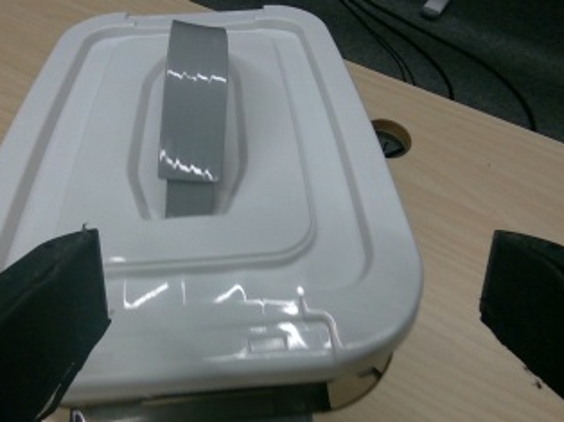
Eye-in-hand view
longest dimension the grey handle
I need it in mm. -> 95
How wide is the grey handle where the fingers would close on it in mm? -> 28
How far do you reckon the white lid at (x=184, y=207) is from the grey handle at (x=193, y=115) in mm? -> 42
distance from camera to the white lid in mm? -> 181
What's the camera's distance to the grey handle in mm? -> 179
